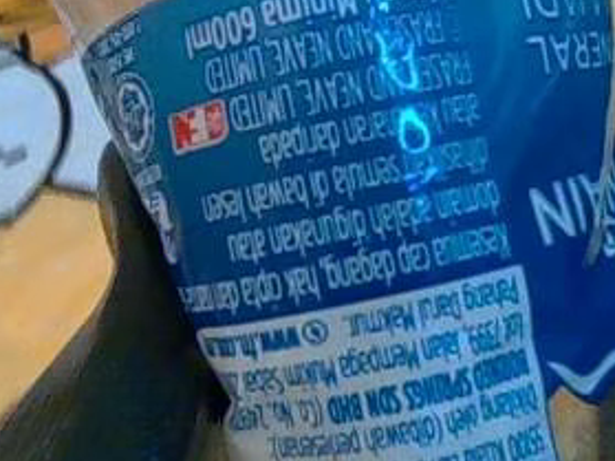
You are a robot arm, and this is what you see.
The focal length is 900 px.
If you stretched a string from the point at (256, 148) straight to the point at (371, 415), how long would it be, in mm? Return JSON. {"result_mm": 22}
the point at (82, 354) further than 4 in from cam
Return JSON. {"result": false}
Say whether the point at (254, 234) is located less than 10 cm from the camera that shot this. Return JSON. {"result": true}
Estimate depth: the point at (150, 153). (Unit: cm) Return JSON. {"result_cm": 7.3}
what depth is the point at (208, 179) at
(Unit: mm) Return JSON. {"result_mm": 70}
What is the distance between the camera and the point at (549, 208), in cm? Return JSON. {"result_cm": 6.8}
